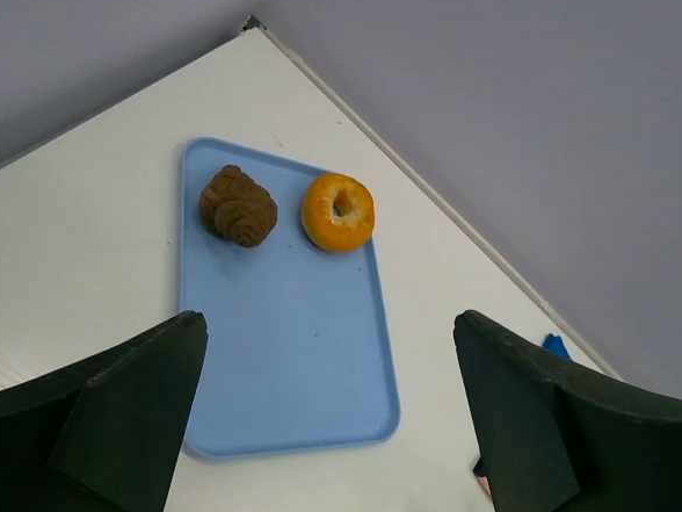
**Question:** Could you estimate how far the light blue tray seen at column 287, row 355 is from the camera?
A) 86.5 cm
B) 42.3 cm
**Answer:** B

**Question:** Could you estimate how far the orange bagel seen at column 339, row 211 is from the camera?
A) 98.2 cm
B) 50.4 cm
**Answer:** B

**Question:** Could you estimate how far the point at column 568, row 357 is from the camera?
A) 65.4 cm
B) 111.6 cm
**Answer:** A

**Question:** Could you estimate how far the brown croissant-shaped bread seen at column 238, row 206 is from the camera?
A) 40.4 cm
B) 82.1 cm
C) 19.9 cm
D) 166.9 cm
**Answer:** A

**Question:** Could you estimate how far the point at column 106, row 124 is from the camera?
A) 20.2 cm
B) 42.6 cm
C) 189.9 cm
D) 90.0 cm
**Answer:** B

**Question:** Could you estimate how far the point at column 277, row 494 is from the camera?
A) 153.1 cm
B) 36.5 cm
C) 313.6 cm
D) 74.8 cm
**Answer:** B

